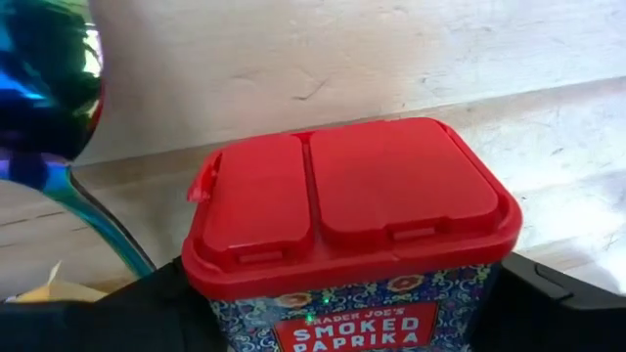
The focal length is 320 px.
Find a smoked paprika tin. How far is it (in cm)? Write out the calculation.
Location: (350, 240)
Edges: (189, 235), (516, 235)
Size in pixels = 516 - 189 = 327 px
Physical size ≈ 6.3 cm
Distance from the camera = focal length · physical size / size in pixels = 320 · 6.3 / 327 = 6.2 cm
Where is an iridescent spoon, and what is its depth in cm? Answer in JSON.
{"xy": [51, 58], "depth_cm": 5.4}
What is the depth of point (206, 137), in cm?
8.6
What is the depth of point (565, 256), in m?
0.171
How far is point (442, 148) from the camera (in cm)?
7.4
